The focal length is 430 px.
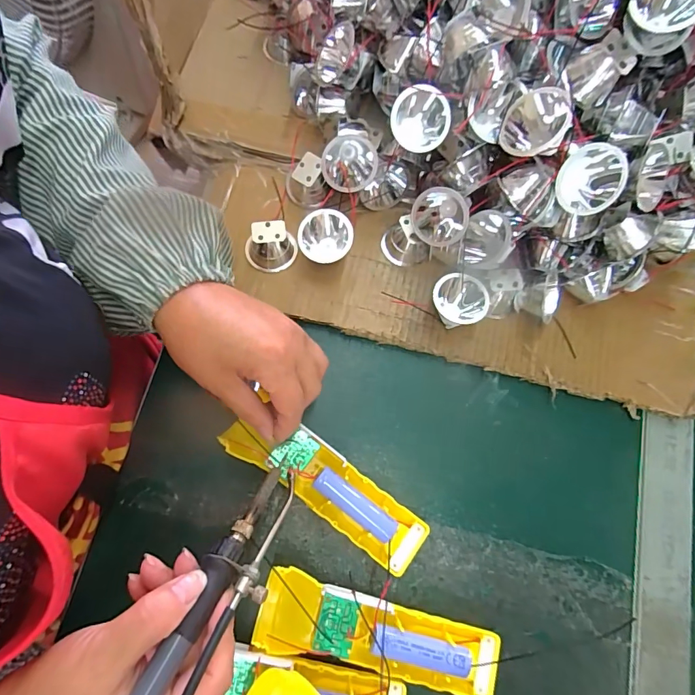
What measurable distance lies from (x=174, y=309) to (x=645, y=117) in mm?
344

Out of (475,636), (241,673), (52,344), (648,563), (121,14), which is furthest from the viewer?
(121,14)

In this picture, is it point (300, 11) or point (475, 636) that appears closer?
point (475, 636)

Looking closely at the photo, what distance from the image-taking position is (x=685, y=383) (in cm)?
36.3

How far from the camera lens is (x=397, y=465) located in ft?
1.080

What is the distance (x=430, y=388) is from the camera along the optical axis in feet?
1.160

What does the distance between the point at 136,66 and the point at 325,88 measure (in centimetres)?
31.3

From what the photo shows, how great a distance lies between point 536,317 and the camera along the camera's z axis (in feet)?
1.201

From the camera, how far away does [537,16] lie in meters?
0.345

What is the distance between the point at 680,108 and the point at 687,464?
264 mm

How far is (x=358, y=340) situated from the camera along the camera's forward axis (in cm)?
36.4

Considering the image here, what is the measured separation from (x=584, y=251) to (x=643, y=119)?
0.090 m

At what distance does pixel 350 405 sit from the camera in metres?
0.342

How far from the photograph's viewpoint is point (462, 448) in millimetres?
342

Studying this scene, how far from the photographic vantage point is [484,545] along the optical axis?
0.314 metres

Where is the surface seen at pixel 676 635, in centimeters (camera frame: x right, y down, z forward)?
(23.6, 20.9, 30.6)

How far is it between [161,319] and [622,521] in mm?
364

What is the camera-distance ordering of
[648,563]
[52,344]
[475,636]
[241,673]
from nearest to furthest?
[52,344] < [241,673] < [475,636] < [648,563]

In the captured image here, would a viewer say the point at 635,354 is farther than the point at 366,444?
Yes

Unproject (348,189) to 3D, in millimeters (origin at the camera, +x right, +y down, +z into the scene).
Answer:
(-1, -128, 364)

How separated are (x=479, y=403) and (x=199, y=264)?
239 mm

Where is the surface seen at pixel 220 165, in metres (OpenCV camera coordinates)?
(-0.118, -0.165, 0.401)

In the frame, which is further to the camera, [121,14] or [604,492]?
[121,14]
